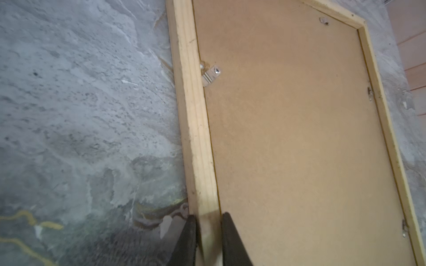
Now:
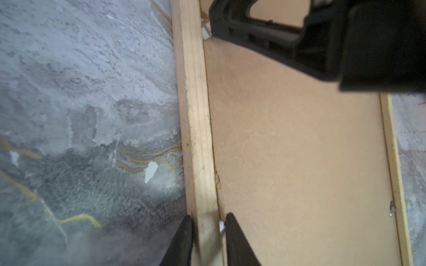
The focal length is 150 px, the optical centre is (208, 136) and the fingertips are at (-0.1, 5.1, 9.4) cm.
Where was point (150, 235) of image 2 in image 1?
out of view
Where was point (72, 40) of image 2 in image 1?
[92, 108]
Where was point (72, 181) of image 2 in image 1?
[91, 247]
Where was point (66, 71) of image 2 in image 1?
[86, 139]
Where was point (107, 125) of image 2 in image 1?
[124, 185]
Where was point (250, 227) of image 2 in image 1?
out of view
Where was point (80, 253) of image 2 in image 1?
out of view
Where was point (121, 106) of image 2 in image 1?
[136, 165]
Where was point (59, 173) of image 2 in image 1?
[79, 241]
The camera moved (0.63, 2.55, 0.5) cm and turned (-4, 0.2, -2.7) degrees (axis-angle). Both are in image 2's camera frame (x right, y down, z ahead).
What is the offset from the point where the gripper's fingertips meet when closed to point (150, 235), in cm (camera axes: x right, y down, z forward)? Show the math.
In image 1: out of view, so can't triangulate
Depth ≈ 9.4 cm
Right of the camera ≈ -3.7 cm
Down from the camera ≈ 5.8 cm
From the fingertips = (right, down, depth) − fingertips = (-3.7, 5.8, 9.4) − (-0.1, 5.1, 9.4) = (-3.6, 0.7, 0.0) cm
Would the fingertips close on that exact spot? maybe
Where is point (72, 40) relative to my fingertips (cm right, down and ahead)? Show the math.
In image 1: (92, 108)
Lens distortion: small
Without the rotation = (92, 108) rotated by (4, -0.2, 2.7) degrees = (91, 91)
Disparity in y = 91 − 40 = 51 px
Pixels from centre = 91 − 136 = -45 px
Depth = (focal length × move down − pixels from centre × move ahead) / disparity = (150 × 2.55 − (-45) × 0.5) / 51 = (382.5 − (-22.5)) / 51 = 405 / 51 = 7.9 cm
Right of the camera ≈ -7.2 cm
Down from the camera ≈ -4.8 cm
From the fingertips = (right, down, depth) − fingertips = (-7.2, -4.8, 7.9) − (-0.1, 5.1, 9.4) = (-7.1, -9.9, -1.5) cm
Would the fingertips close on that exact spot? no
